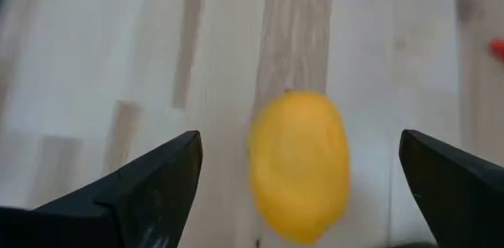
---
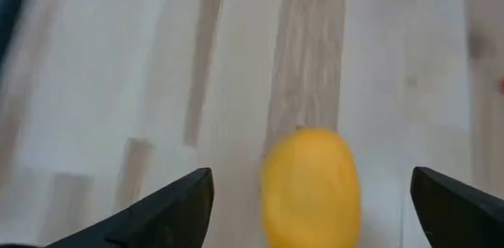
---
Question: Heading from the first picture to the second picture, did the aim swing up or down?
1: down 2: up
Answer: 2

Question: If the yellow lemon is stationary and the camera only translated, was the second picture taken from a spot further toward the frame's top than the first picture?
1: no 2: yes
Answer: 2

